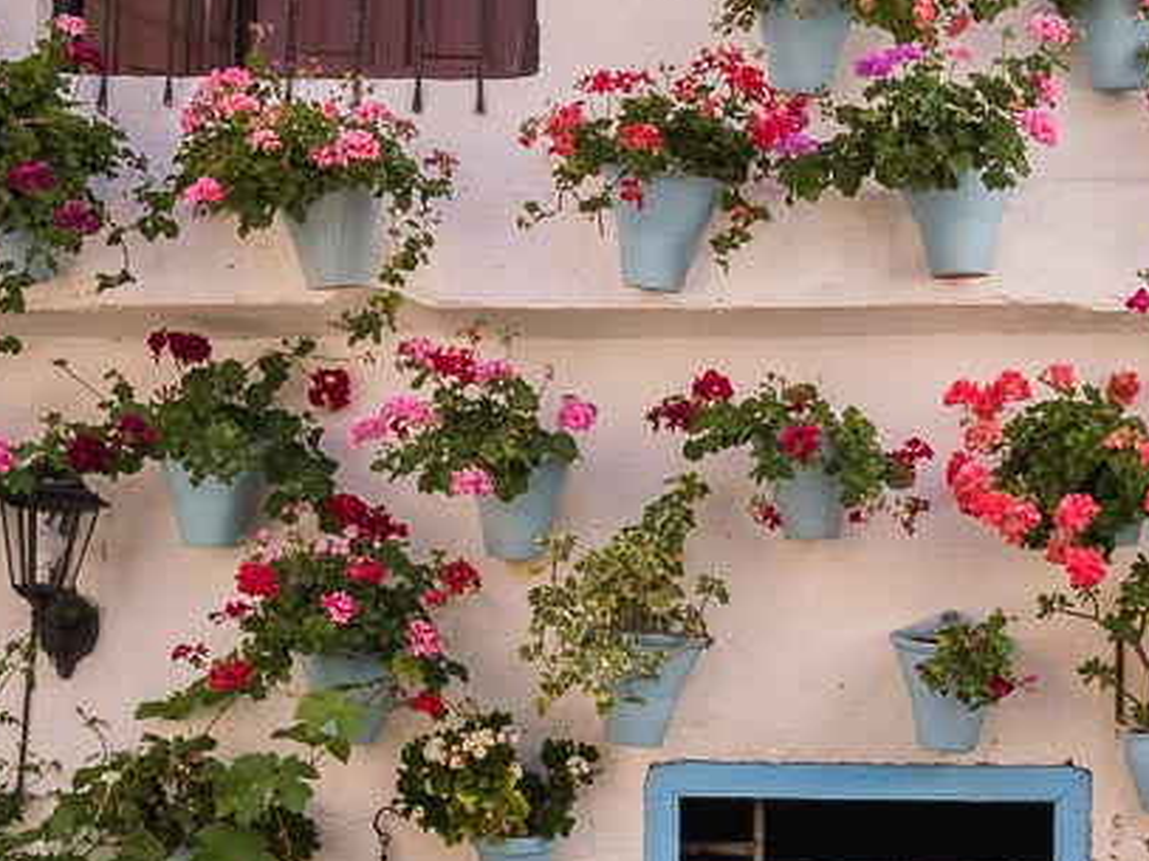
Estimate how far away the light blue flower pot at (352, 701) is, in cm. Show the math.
Edges: (350, 656), (350, 748)
Physical span ≈ 20.8 cm
Span in pixels = 748 - 656 = 92 px
Focal length ≈ 2040 px
Distance from the camera = focal length * physical span / span in pixels = 2040 * 20.8 / 92 = 461.2 cm
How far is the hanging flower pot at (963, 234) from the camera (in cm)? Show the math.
Edges: (968, 172), (968, 281)
Physical span ≈ 24.3 cm
Span in pixels = 281 - 172 = 109 px
Distance from the camera = focal length * physical span / span in pixels = 2040 * 24.3 / 109 = 454.8 cm
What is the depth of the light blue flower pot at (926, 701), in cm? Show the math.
Edges: (924, 621), (959, 757)
Physical span ≈ 31.9 cm
Span in pixels = sqrt((959 - 924)^2 + (757 - 621)^2) = 140 px
Distance from the camera = focal length * physical span / span in pixels = 2040 * 31.9 / 140 = 464.8 cm
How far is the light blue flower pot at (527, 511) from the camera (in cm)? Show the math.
Edges: (539, 464), (538, 563)
Physical span ≈ 22.8 cm
Span in pixels = sqrt((539 - 538)^2 + (563 - 464)^2) = 99 px
Distance from the camera = focal length * physical span / span in pixels = 2040 * 22.8 / 99 = 469.8 cm
